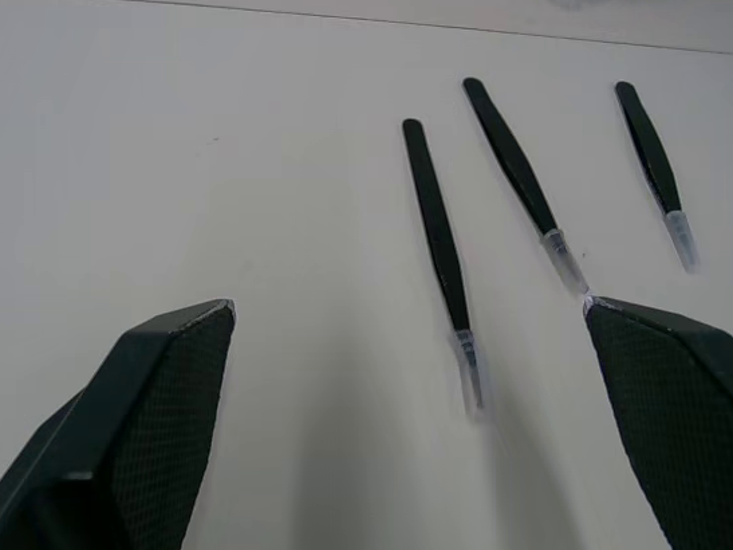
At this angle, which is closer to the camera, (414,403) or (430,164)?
(414,403)

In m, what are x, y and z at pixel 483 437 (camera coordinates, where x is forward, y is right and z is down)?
(0.134, 0.029, 0.041)

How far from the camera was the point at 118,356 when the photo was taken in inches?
2.75

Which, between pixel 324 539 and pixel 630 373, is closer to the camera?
pixel 630 373

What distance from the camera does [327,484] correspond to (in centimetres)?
12.3

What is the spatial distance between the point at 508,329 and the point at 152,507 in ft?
0.38

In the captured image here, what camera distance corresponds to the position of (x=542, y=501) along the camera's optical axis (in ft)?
0.41

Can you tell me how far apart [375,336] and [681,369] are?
90 millimetres

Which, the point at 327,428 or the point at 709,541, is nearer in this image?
the point at 709,541

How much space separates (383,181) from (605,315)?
11.7 cm

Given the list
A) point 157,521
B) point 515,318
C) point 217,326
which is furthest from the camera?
point 515,318

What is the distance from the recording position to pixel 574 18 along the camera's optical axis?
312 mm

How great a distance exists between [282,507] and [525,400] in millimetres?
68

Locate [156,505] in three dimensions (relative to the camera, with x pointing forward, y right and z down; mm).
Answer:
(66, -26, 29)

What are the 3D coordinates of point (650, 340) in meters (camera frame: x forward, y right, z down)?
(0.079, 0.043, 0.010)

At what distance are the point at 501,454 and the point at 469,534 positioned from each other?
0.070ft

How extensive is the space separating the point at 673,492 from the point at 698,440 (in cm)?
1.1

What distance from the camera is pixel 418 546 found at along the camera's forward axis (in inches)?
4.58

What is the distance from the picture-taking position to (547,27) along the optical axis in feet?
0.99

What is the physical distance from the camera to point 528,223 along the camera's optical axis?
18.9 cm

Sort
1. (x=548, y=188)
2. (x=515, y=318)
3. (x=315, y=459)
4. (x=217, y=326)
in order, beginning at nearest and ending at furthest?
(x=217, y=326) → (x=315, y=459) → (x=515, y=318) → (x=548, y=188)

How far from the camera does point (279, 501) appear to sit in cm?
11.9

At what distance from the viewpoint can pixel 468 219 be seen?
187 millimetres
